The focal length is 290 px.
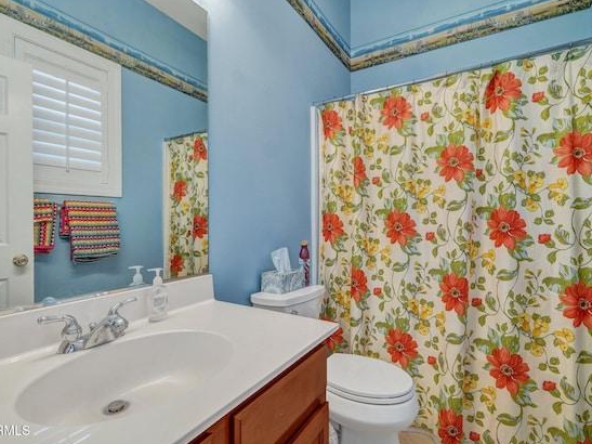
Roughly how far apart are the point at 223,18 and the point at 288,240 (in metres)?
1.07

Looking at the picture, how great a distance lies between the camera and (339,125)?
1.76 m

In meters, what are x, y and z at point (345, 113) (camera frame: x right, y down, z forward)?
(0.30, -0.66, 1.74)

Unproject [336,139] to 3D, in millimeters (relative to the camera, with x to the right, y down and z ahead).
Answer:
(244, -511, 1777)

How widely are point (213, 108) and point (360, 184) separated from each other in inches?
36.1

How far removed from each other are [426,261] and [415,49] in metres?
1.66

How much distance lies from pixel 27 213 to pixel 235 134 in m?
0.77

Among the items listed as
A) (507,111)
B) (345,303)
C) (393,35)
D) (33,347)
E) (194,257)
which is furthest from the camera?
(393,35)

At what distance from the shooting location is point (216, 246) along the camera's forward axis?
1.16 m

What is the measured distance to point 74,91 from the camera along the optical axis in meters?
0.75

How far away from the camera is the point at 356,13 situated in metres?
2.39

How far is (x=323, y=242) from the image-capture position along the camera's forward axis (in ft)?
6.00

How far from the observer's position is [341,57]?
2249 mm

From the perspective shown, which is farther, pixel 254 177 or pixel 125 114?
pixel 254 177

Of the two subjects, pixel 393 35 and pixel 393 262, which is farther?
pixel 393 35

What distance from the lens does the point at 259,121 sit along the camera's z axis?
1.38 meters

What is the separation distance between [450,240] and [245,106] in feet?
3.89

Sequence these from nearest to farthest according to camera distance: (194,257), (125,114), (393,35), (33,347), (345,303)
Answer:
1. (33,347)
2. (125,114)
3. (194,257)
4. (345,303)
5. (393,35)

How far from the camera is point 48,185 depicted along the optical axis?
27.8 inches

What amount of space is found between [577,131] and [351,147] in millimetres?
988

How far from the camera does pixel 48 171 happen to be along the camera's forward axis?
71 cm

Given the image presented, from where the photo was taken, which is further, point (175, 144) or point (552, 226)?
point (552, 226)

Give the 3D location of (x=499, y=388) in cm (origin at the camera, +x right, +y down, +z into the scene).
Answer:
(96, 78, 138)
